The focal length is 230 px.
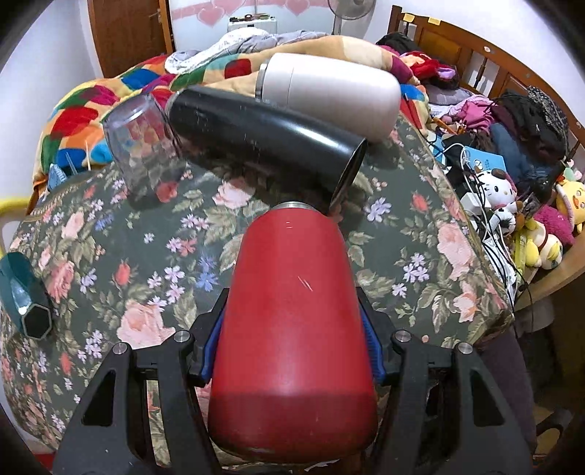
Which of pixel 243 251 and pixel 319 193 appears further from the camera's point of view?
pixel 319 193

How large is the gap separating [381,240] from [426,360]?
123mm

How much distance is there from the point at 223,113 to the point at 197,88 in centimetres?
6.6

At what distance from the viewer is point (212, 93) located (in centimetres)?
17.3

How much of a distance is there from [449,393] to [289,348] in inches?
2.35

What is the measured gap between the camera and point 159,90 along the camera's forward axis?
0.441 m

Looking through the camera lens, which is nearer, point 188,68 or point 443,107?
point 188,68

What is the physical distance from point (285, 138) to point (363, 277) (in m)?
0.114

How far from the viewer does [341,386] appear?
5.6 cm

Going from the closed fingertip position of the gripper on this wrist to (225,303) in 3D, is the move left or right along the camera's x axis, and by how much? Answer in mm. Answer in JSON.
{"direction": "left", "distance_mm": 31}

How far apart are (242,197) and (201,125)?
78 mm

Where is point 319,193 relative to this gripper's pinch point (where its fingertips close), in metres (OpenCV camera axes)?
(0.018, -0.064, 0.022)

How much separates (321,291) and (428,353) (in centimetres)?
4.9

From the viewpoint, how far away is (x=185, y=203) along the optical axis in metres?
0.183

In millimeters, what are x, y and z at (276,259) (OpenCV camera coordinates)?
(-7, 10, 89)

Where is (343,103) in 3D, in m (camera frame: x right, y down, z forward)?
(0.046, -0.122, 0.179)

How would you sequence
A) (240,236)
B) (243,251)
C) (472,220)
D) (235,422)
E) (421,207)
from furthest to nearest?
(472,220) > (421,207) > (240,236) > (243,251) > (235,422)

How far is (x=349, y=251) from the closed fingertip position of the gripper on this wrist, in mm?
60

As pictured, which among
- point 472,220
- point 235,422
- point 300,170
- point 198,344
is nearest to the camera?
point 235,422

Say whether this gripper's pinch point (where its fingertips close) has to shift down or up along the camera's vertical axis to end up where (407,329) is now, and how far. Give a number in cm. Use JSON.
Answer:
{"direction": "down", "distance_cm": 3.3}

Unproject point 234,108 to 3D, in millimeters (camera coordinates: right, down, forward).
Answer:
(-49, -105, 161)

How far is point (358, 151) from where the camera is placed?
0.139 meters

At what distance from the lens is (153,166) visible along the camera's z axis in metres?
0.172

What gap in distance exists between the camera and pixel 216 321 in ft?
0.274

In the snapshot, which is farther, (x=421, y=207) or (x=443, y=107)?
(x=443, y=107)

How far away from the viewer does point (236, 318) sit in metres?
0.076

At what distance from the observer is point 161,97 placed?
1.339 ft
